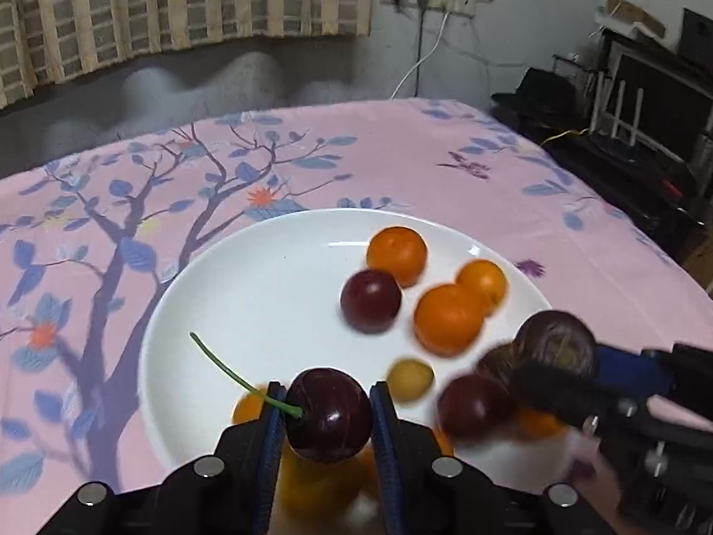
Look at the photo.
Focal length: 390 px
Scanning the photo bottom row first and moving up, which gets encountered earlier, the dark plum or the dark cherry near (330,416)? the dark cherry
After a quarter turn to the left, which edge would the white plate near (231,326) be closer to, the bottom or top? bottom
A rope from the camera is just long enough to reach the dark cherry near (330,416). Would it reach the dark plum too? no
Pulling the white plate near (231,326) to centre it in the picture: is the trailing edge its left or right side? left
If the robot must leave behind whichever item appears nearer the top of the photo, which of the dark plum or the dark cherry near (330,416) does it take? the dark cherry
